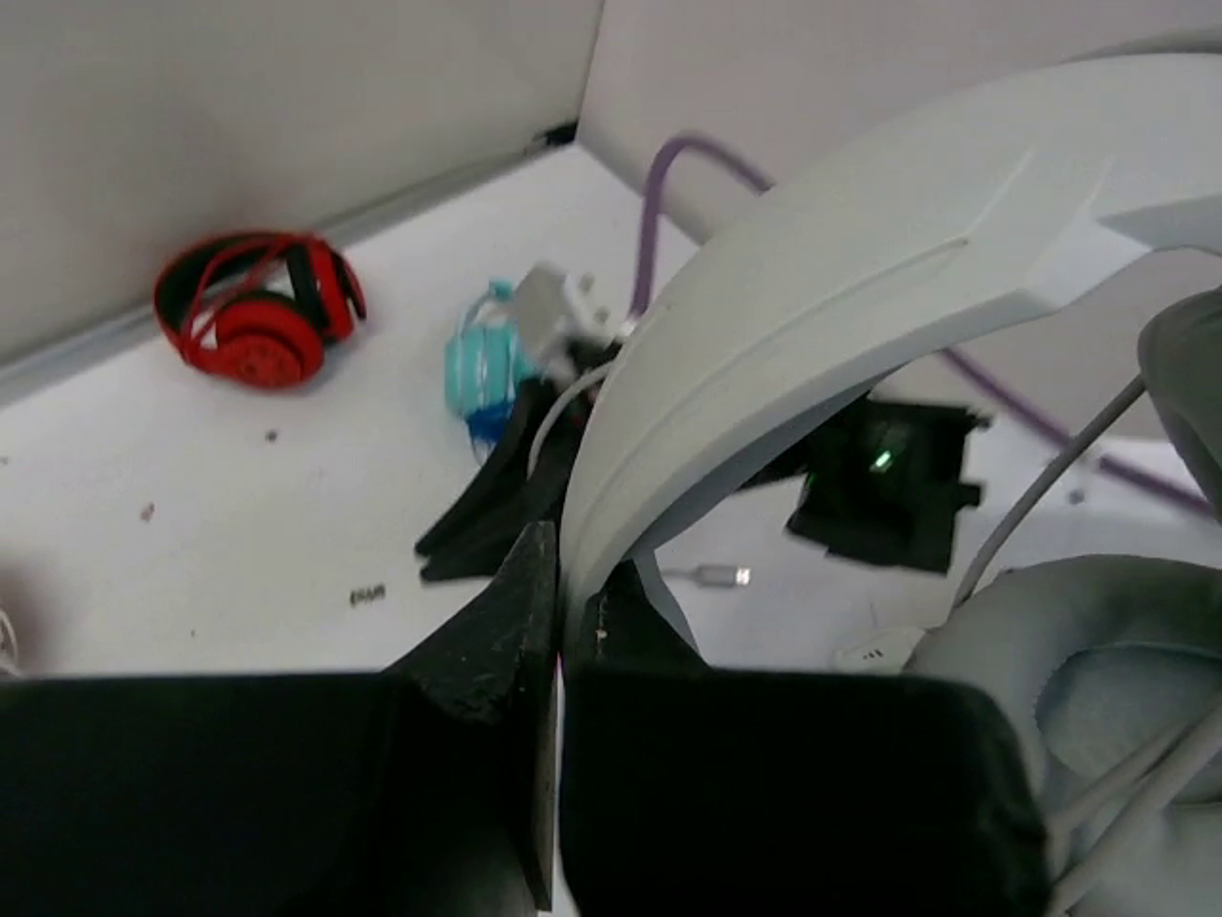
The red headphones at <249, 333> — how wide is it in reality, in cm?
15.2 cm.

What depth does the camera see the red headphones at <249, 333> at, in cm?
60.4 cm.

